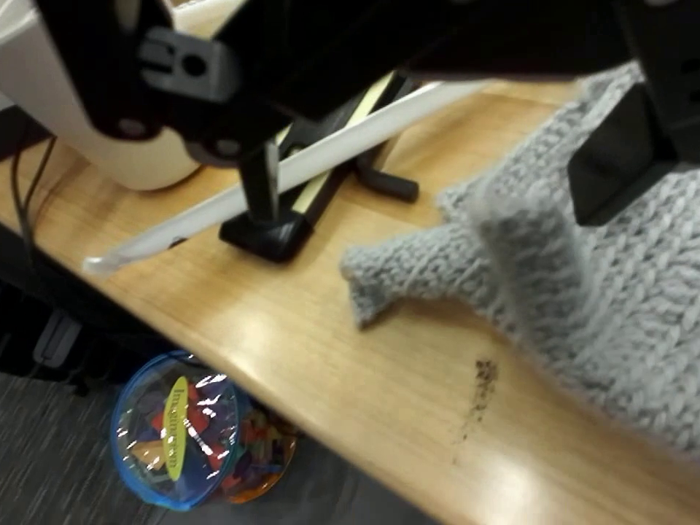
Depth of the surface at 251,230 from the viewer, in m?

0.235 metres.

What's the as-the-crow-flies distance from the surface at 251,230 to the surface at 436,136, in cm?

9.4 centimetres.

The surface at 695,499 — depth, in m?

0.158 metres.

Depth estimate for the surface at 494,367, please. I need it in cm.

19.1 centimetres.

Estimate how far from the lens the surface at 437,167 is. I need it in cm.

23.9 centimetres.

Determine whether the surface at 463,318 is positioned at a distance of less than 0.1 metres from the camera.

No.

